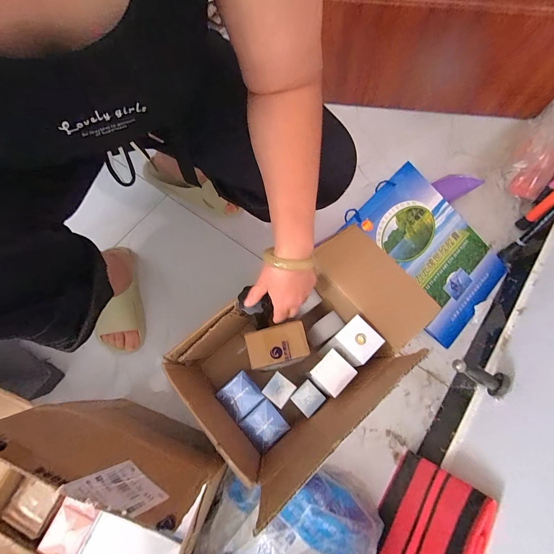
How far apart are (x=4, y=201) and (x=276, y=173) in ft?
0.994

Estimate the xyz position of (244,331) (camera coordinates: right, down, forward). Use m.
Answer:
(-0.068, 0.119, 0.591)

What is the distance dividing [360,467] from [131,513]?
0.412 meters

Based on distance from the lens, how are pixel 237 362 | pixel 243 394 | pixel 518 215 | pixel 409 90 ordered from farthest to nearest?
pixel 409 90
pixel 518 215
pixel 237 362
pixel 243 394

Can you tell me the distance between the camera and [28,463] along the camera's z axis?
0.938 ft

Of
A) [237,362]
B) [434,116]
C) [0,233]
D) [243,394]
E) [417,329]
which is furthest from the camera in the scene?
[434,116]

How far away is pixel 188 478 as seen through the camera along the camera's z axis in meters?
0.336

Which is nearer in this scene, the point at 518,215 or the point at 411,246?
the point at 411,246

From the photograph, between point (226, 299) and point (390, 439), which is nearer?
point (390, 439)

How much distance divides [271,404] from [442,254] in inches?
19.45

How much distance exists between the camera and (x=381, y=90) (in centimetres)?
77.9

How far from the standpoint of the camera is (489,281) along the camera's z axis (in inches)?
24.45

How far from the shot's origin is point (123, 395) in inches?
22.43

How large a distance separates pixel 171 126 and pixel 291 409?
1.631ft

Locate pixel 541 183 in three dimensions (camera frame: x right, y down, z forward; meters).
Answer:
(0.659, -0.232, 0.679)

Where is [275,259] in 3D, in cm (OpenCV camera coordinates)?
(-0.1, -2.2, 35.5)

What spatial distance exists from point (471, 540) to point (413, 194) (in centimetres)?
60.1

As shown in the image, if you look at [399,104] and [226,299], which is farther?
[399,104]

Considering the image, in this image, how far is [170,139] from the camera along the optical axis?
1.431ft

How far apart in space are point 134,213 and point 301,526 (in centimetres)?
72.3

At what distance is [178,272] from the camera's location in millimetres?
711

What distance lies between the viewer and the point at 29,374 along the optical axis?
481mm

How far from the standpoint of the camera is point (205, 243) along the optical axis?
735 mm
